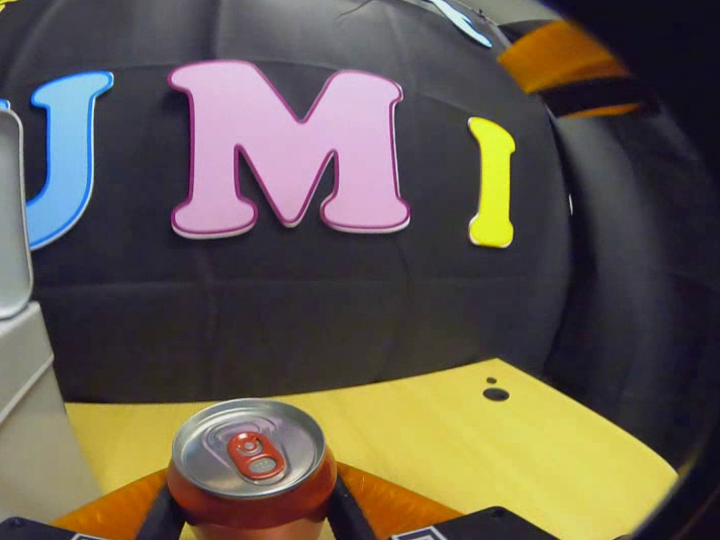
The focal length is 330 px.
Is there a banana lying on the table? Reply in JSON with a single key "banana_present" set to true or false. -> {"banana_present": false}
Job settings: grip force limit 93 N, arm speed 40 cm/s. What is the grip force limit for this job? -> 93 N
Give me the range from the camera to point (258, 112). Use mm. Roughly is fine. -> about 388 mm
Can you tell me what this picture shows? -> A red drink can is held at the bottom of the view above a light wood table, with colorful letters on a black backdrop behind it.
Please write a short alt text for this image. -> Gripper camera view of a red can by a wooden table and a black backdrop with colorful letters.
